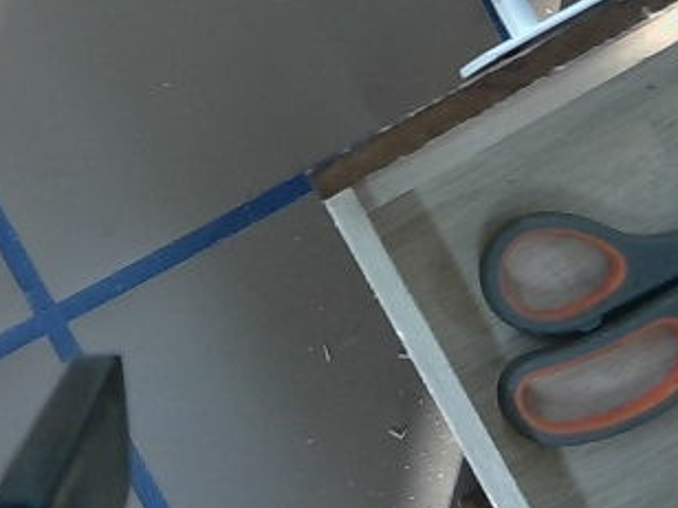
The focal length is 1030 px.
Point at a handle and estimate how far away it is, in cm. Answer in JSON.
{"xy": [591, 390], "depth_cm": 35.5}
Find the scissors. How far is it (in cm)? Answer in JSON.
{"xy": [560, 271], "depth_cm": 35.8}
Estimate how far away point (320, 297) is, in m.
0.46
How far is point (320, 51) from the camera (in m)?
0.46
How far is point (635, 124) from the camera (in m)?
0.36
